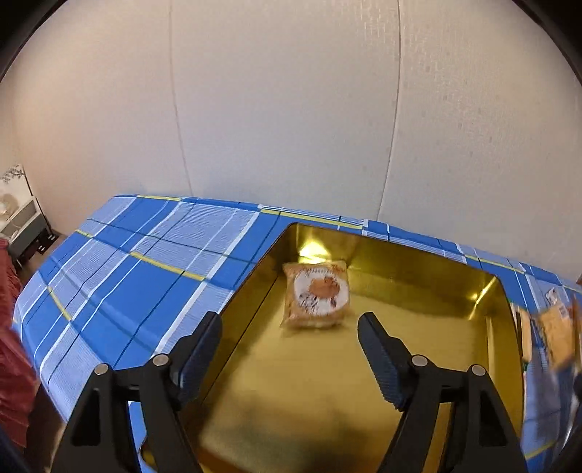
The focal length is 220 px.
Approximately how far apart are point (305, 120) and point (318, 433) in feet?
1.254

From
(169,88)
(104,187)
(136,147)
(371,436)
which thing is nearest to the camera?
(371,436)

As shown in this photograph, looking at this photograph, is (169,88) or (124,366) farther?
(169,88)

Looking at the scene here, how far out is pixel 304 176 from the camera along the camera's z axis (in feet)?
1.182

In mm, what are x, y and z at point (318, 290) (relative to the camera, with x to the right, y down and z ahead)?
(28, 35, 213)

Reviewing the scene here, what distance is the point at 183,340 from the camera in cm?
8.1

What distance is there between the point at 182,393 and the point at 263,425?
0.121 m

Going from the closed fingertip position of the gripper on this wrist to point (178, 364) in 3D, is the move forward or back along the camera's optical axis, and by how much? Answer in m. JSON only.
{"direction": "back", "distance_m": 0.063}

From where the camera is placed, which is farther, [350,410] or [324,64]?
[324,64]

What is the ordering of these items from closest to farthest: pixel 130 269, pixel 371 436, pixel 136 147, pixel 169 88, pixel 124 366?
pixel 371 436 < pixel 124 366 < pixel 130 269 < pixel 169 88 < pixel 136 147

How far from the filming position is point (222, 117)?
1.060ft

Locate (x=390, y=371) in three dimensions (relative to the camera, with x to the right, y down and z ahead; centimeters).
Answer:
(3.9, 4.5, 7.2)

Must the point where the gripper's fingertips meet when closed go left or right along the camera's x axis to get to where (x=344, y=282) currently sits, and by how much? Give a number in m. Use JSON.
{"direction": "right", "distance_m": 0.057}

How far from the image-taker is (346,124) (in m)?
0.284

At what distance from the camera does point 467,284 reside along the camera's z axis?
20.7 cm

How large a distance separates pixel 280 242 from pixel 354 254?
0.283ft

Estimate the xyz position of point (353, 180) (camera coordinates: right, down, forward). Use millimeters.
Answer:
(104, -119, 338)

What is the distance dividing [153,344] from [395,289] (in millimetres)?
278

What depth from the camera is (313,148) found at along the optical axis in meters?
0.323

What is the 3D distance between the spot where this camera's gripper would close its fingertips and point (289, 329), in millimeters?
88

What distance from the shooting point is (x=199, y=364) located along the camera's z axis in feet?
0.253

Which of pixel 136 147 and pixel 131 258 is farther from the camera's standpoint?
pixel 136 147

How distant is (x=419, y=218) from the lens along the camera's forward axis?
1.113 ft

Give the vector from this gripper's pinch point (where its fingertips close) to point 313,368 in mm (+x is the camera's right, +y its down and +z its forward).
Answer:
(22, 67, 49)

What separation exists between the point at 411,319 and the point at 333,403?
123 millimetres

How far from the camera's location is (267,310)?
227mm

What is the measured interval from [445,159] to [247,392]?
395 mm
